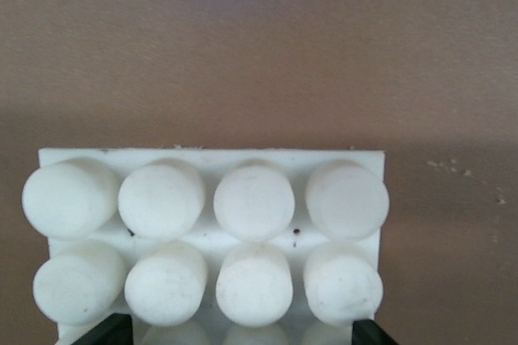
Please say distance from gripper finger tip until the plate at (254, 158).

7.1 centimeters.

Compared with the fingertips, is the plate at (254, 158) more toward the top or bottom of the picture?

Top.

